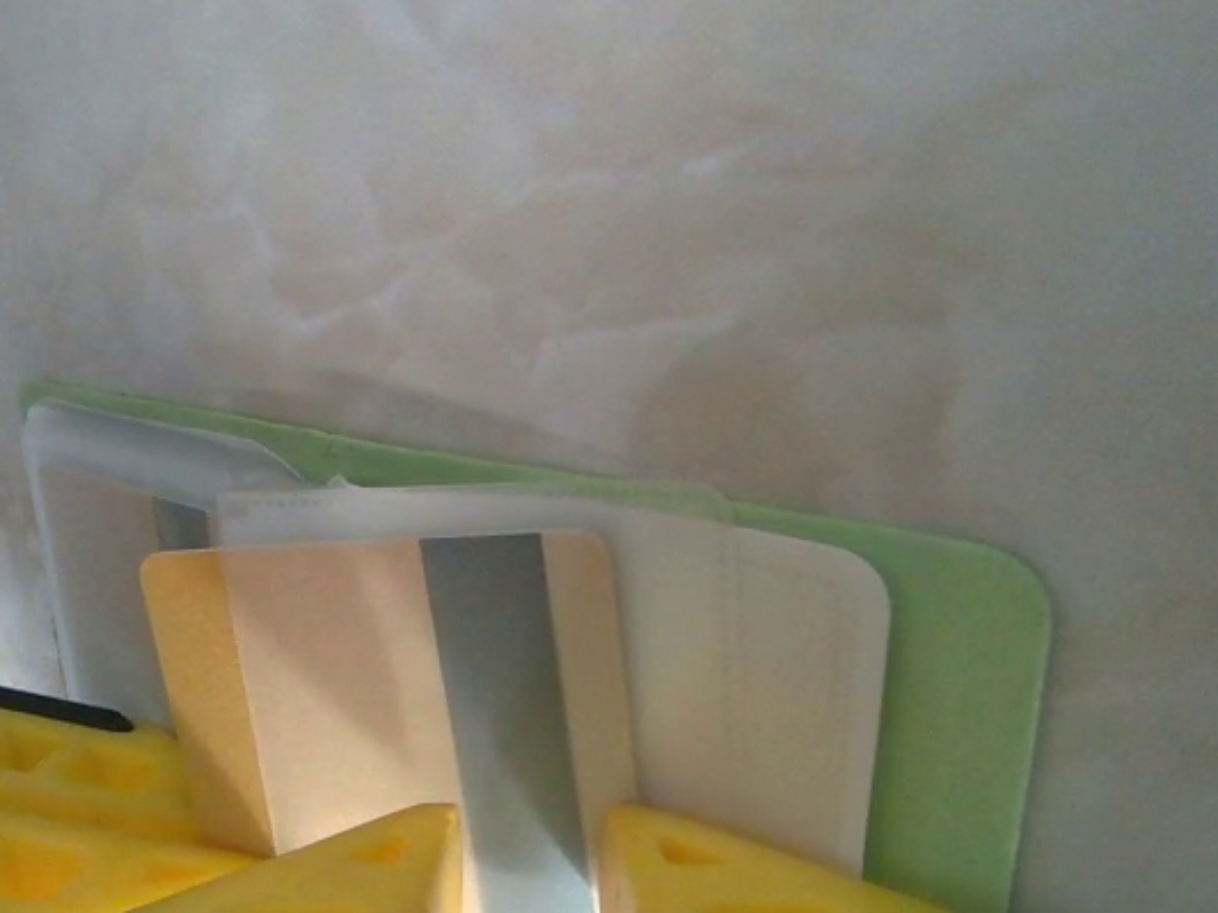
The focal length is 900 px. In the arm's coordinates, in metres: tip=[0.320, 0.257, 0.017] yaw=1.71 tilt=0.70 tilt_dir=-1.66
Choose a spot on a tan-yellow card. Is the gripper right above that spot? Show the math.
Tan-yellow card: at (351, 662)
Going straight down, the gripper lands at: (540, 851)
Error right in the picture ≈ -0.020 m
Error up in the picture ≈ 0.018 m
Picture right, in the arm's axes = (cos(yaw), sin(yaw)) = (cos(1.71), sin(1.71)) = (-0.139, 0.990)
Picture up, in the arm's axes = (-sin(yaw), cos(yaw)) = (-0.990, -0.139)
Move = error right × picture right + error up × picture up = -0.020 × (-0.139, 0.990) + 0.018 × (-0.990, -0.139) = (-0.015, -0.022) m
New position = tip + move = (0.320, 0.257) + (-0.015, -0.022) = (0.305, 0.235) m
Distance to move = √((-0.015)² + (-0.022)²) = 0.027 m
Lined up (within 0.02 m)? 0.027 ≥ 0.02, so no
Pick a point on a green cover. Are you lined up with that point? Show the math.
Green cover: at (958, 708)
Going straight down, the gripper lands at: (540, 851)
Error right in the picture ≈ 0.036 m
Error up in the picture ≈ 0.026 m
Picture right, in the arm's axes = (cos(yaw), sin(yaw)) = (cos(1.71), sin(1.71)) = (-0.139, 0.990)
Picture up, in the arm's axes = (-sin(yaw), cos(yaw)) = (-0.990, -0.139)
Move = error right × picture right + error up × picture up = 0.036 × (-0.139, 0.990) + 0.026 × (-0.990, -0.139) = (-0.031, 0.032) m
New position = tip + move = (0.320, 0.257) + (-0.031, 0.032) = (0.289, 0.289) m
Distance to move = √((-0.031)² + 0.032²) = 0.045 m
Lined up (within 0.02 m)? 0.045 ≥ 0.02, so no
